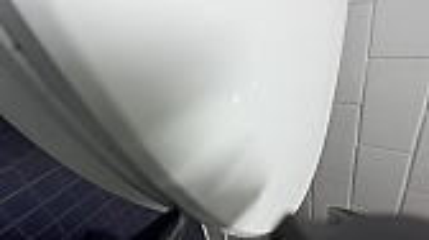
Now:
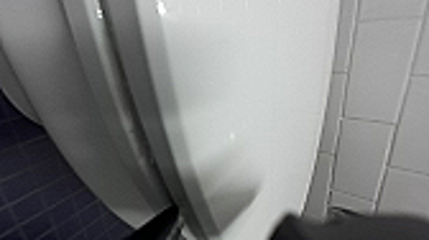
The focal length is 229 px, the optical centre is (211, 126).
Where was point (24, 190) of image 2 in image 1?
[52, 187]
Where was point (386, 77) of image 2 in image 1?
out of view
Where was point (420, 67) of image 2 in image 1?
out of view
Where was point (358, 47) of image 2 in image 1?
out of view
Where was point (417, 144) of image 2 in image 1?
out of view
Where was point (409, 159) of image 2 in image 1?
out of view
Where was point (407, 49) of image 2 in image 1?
out of view
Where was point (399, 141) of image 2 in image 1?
out of view
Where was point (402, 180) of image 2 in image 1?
out of view
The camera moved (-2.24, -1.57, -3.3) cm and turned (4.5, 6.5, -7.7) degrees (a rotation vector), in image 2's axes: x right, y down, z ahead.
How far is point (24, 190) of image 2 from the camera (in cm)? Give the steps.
In image 1: (52, 187)
Lens distortion: small
Without the rotation = (52, 187) rotated by (-4.5, -6.5, 7.7) degrees = (-3, 187)
Disparity in x = -3 - 24 = -27 px
Pixels from centre = -3 - 211 = -214 px
Depth = (focal length * move right - pixels from centre * move ahead) / disparity = (229 * (-2.24) - (-214) * (-3.3)) / (-27) = (-512.96 - 706.2) / (-27) = -1219.16 / (-27) = 45.2 cm
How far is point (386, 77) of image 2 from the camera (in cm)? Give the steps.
In image 1: out of view, so can't triangulate
Depth ~ 35.5 cm
